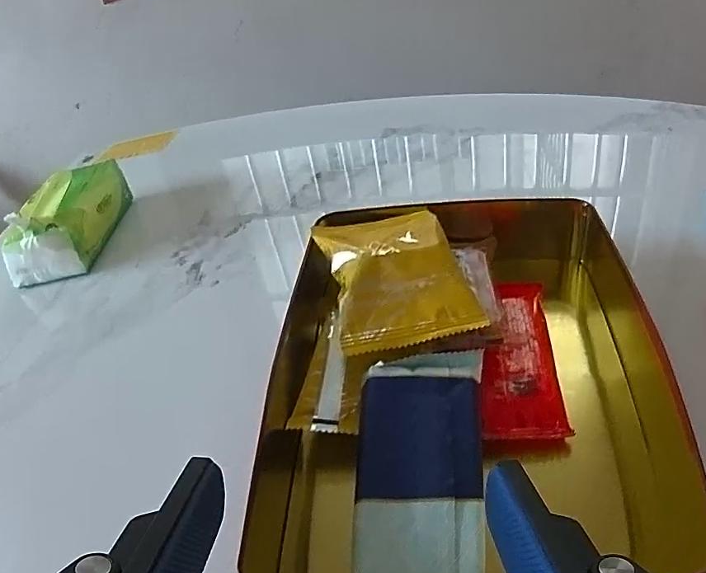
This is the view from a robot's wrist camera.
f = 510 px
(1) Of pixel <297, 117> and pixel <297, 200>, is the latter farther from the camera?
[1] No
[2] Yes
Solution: 1
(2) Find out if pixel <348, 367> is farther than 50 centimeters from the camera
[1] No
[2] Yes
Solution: 1
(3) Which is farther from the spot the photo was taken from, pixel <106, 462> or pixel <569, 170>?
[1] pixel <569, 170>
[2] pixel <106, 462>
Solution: 1
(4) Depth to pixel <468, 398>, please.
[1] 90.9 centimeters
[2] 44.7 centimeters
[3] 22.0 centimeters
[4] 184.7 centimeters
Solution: 3
